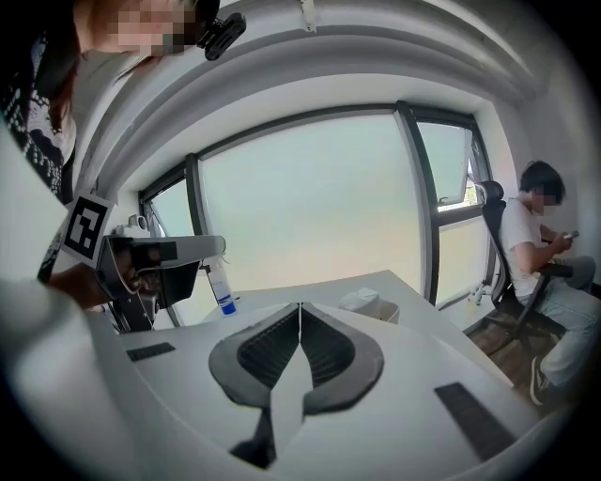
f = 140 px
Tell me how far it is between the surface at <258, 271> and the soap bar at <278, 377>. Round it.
can't see any soap bar
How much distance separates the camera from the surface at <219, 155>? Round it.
95 cm
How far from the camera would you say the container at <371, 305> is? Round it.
27 cm
